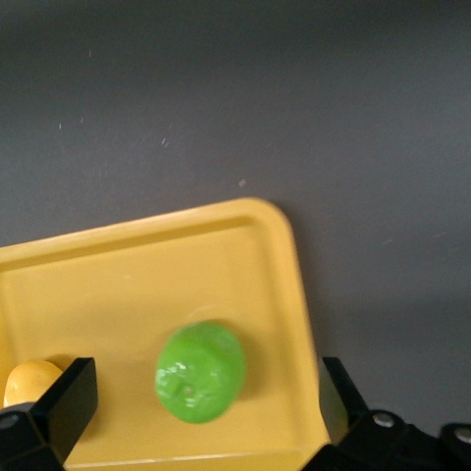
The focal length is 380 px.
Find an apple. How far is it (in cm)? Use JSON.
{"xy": [202, 373], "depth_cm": 27.7}
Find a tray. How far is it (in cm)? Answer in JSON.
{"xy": [126, 285], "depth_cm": 35.2}
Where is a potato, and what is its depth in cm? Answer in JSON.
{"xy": [31, 382], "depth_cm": 31.8}
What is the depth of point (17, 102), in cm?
35.0
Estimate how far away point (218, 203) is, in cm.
33.0
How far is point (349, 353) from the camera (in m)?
0.325
